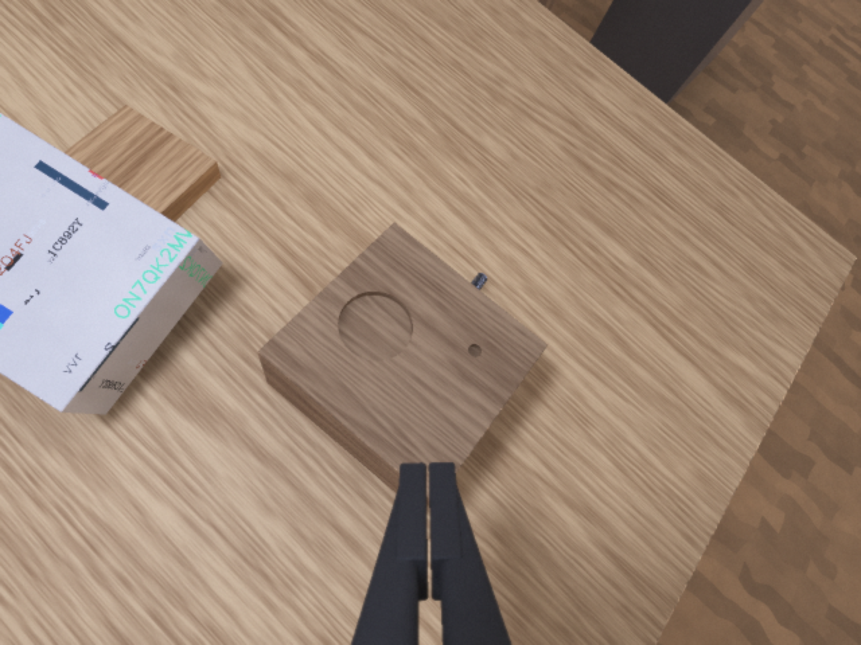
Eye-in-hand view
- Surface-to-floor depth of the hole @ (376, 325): 0.5 cm
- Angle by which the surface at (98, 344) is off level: 12°
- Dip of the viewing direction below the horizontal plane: 65°
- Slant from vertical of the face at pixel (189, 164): 90°
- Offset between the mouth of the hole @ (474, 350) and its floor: 0.4 cm
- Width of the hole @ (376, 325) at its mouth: 3.7 cm
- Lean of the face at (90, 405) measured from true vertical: 0°
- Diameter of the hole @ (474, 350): 0.7 cm
